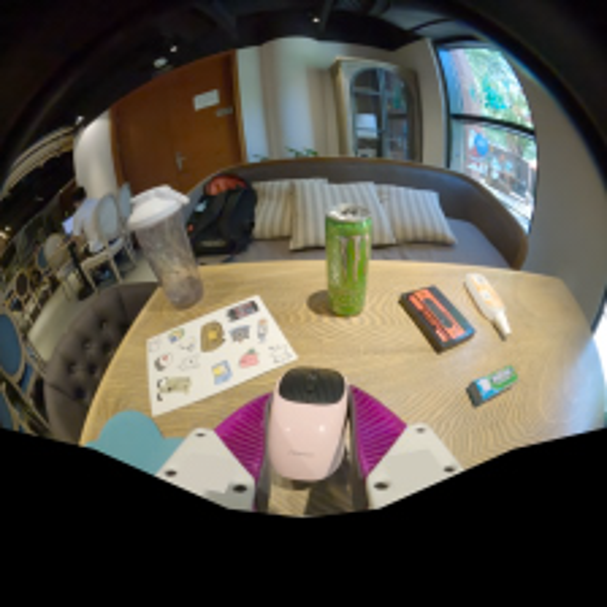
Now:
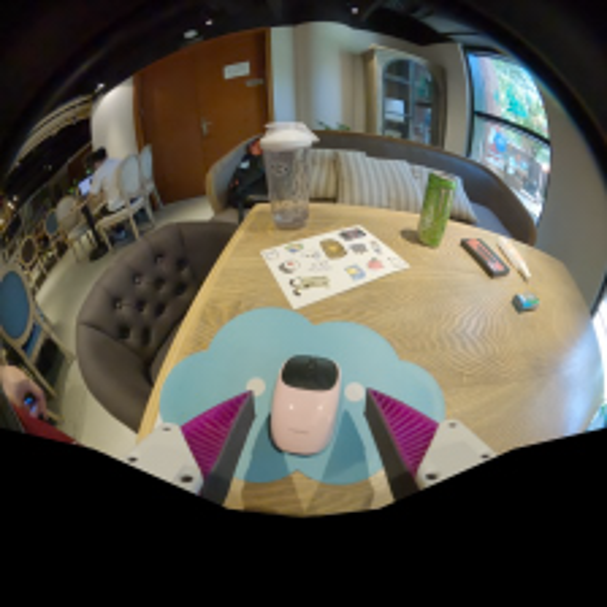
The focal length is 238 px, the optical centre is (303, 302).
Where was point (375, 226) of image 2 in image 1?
[277, 293]
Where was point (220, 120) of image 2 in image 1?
[194, 154]
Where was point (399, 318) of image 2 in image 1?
hidden
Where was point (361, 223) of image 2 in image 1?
[261, 292]
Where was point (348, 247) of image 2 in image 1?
[228, 334]
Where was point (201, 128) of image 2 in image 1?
[176, 163]
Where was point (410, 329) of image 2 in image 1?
hidden
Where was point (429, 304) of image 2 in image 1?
hidden
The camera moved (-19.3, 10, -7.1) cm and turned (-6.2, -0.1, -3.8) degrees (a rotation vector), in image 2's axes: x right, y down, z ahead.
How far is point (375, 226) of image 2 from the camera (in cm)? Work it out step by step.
In image 1: (277, 293)
Lens distortion: too large to triangulate
Depth by eye ~ 47.3 cm
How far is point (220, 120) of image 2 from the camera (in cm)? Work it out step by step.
In image 1: (194, 154)
Lens distortion: too large to triangulate
Depth by eye ~ 211.0 cm
